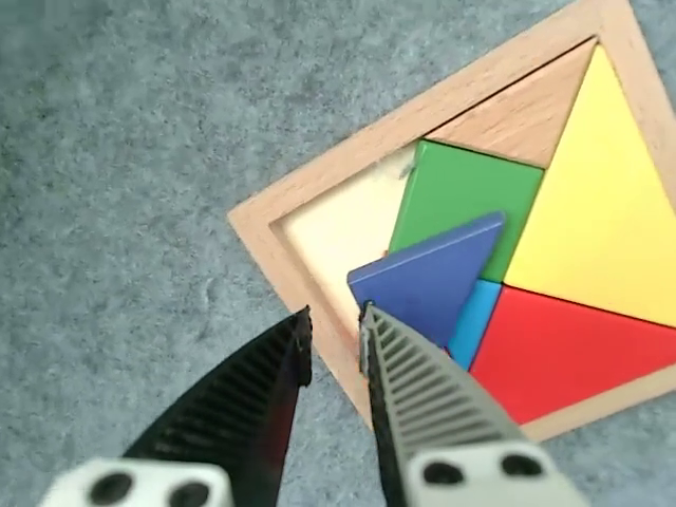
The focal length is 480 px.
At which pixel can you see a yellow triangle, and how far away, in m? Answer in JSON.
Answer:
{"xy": [592, 200], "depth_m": 0.135}

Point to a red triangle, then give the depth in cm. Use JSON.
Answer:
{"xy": [570, 344], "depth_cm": 14.9}

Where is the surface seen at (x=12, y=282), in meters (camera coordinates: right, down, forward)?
(-0.118, 0.010, 0.173)

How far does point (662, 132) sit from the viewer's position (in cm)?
12.9

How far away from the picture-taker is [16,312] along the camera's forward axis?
0.581 ft

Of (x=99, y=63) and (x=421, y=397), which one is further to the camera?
(x=99, y=63)

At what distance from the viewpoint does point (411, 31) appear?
0.135 meters

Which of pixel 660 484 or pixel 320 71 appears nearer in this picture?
pixel 320 71

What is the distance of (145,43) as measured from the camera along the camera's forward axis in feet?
0.469

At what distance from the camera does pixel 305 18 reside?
13.7cm

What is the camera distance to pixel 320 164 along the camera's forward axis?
0.140 meters

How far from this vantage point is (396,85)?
0.140m

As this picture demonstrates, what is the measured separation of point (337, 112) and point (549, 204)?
0.067m

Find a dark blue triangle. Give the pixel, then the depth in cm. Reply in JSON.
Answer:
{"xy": [429, 281], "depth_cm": 14.1}

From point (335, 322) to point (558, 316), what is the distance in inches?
2.72

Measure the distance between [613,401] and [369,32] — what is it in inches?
5.43

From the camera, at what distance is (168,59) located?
0.471 feet

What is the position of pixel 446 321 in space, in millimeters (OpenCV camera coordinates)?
(33, 21, 146)

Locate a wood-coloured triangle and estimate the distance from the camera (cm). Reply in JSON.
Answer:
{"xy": [522, 107], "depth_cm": 12.9}

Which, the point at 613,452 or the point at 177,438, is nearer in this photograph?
the point at 177,438

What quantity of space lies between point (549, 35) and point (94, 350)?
181 mm
